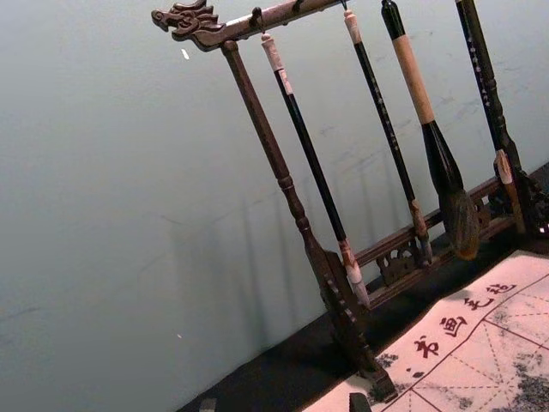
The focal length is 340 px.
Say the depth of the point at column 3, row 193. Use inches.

12.4 in

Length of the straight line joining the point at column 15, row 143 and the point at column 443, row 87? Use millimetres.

503 mm

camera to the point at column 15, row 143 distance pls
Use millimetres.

316 mm

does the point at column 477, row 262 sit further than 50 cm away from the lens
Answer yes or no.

no

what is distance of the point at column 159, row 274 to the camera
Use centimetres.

36.6 cm

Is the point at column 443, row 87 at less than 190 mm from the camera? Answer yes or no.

no

